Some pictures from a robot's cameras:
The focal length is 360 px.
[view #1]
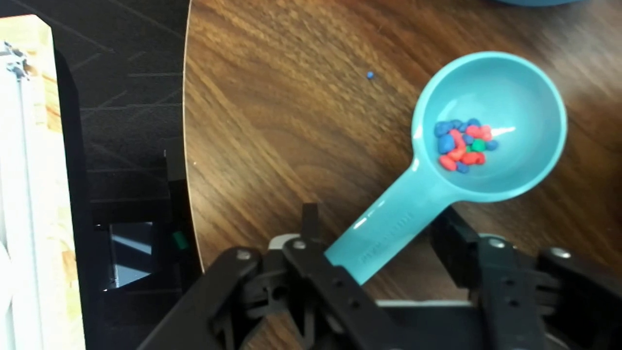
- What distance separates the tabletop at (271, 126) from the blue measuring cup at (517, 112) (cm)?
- 11.5 cm
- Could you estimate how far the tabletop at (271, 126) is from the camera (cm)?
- 17.8 cm
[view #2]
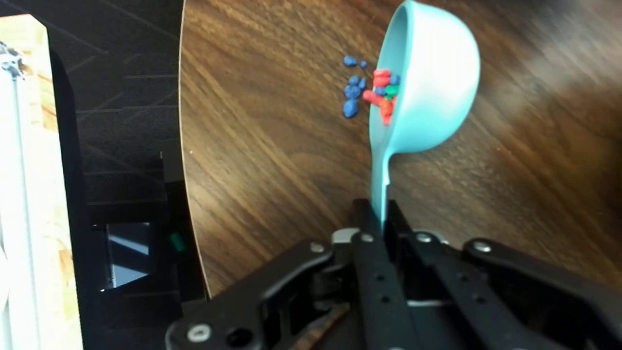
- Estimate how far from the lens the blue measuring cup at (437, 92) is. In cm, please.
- 13.9 cm
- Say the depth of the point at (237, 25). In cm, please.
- 18.3 cm
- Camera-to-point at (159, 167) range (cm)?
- 113.6 cm
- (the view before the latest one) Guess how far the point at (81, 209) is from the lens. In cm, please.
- 46.9 cm
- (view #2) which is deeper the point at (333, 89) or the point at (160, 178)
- the point at (160, 178)
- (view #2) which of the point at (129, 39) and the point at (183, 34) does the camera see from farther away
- the point at (129, 39)
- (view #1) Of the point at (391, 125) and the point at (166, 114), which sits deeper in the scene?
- the point at (166, 114)
